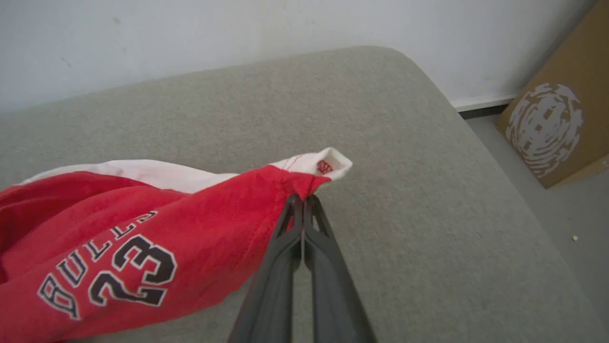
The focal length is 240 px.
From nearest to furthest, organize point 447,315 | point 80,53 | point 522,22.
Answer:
1. point 447,315
2. point 80,53
3. point 522,22

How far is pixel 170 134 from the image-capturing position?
25.7 centimetres

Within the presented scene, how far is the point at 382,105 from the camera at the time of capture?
28.1 cm

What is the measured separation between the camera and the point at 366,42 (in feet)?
1.533

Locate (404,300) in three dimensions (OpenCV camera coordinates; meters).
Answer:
(0.073, 0.093, 0.165)

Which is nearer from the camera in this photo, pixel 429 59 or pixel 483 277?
pixel 483 277

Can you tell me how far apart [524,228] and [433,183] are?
0.085 meters

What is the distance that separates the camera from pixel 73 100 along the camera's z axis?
0.323 meters

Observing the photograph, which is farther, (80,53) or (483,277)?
(80,53)

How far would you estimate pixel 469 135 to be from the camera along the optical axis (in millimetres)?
263

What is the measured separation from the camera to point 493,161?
0.241 meters

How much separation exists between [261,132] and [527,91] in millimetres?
753

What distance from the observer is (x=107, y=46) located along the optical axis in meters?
0.386

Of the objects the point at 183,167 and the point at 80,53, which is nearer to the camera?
the point at 183,167

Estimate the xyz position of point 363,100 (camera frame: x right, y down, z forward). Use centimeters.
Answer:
(7.4, -8.3, 28.5)

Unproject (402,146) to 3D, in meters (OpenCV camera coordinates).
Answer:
(0.105, -0.024, 0.245)

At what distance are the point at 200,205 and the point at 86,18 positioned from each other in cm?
43.3

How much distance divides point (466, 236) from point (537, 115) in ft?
2.125

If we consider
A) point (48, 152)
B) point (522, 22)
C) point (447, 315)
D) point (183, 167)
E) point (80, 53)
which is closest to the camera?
point (447, 315)

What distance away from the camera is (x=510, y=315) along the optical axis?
161 millimetres

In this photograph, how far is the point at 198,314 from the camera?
161 mm

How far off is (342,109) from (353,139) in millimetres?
46

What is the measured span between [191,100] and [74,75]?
1.029 feet
